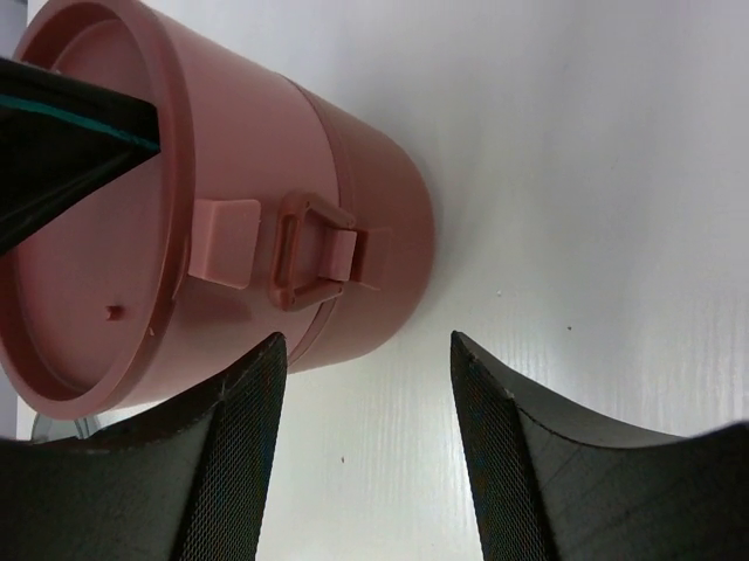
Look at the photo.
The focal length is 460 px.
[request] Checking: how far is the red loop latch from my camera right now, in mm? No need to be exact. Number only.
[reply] 152
